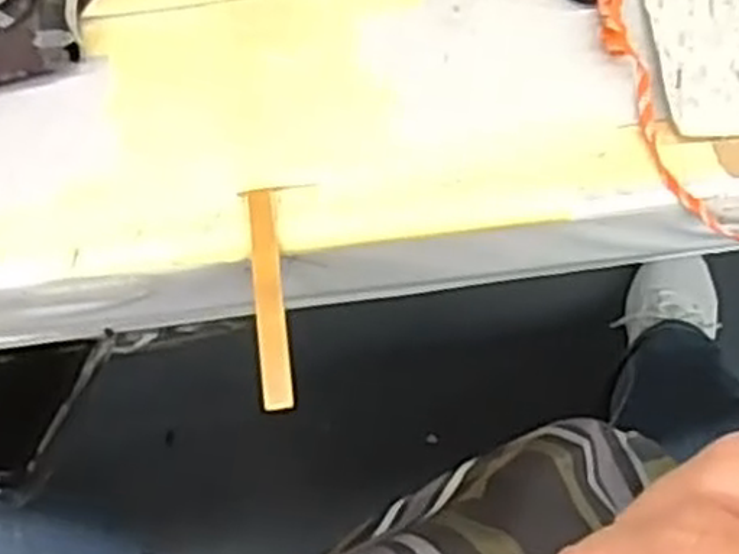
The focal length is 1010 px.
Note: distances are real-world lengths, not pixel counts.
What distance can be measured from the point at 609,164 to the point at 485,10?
80 mm

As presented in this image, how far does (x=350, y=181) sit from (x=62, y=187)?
0.10m

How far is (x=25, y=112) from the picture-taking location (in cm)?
38.1

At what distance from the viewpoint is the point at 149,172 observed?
1.225 feet

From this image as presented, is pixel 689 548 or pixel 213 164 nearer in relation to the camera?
pixel 689 548

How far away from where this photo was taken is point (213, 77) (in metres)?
0.38

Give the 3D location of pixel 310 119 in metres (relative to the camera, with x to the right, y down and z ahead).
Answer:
(-0.022, -0.059, 0.379)

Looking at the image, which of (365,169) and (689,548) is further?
(365,169)

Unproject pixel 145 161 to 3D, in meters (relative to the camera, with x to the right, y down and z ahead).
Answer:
(-0.081, -0.042, 0.375)

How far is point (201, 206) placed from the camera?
369 mm

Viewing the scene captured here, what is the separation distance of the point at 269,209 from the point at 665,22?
0.554 ft

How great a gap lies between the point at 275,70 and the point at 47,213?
9.7cm

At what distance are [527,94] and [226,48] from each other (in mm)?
116

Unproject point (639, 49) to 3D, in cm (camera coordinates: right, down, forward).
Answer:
(10.3, -8.6, 37.5)

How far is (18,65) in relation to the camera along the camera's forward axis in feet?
1.24

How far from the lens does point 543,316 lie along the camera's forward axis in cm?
109.2

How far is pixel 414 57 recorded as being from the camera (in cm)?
38.5

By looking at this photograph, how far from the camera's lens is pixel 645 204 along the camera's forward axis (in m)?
0.36

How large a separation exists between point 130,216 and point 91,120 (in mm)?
42

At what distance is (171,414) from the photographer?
1084 millimetres
